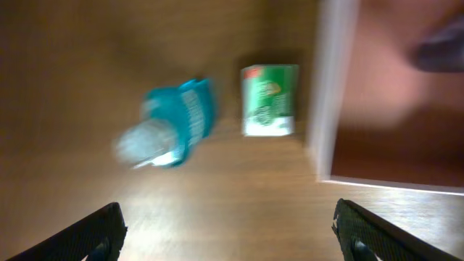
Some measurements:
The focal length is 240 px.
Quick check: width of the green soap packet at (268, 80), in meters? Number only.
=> 0.066
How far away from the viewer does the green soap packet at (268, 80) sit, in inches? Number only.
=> 11.4
